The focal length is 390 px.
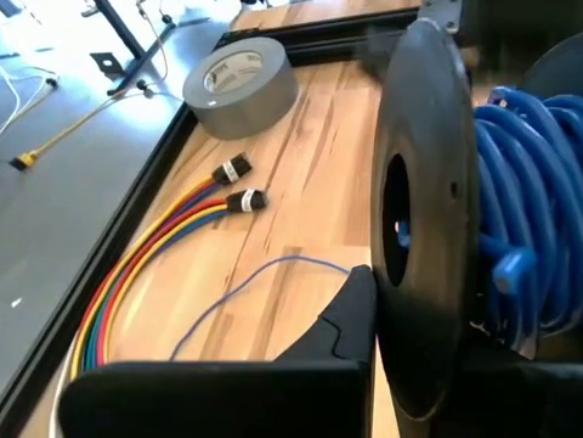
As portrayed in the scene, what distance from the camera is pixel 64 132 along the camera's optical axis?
99.67 inches

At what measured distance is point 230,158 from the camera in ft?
1.551

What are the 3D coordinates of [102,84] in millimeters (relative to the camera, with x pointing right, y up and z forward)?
(-1267, 908, 2800)

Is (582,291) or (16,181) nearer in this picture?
(582,291)

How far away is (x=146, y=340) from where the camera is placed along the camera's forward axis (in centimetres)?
35.9

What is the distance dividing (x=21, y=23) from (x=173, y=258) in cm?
448.1

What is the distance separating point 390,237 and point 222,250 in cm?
31.0

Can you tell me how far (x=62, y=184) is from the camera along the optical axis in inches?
85.12

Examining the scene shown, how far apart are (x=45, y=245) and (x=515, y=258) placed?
7.062 ft

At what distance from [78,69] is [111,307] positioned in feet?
10.794

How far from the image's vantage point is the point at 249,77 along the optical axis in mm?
481

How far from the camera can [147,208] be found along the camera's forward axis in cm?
46.6

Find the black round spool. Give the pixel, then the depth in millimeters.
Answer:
(428,219), 69 millimeters

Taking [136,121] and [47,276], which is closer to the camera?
[47,276]

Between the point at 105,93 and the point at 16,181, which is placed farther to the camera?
the point at 105,93

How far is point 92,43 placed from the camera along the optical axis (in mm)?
3171

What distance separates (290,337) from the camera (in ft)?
1.017

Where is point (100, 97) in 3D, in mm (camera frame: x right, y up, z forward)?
(-1230, 784, 2687)
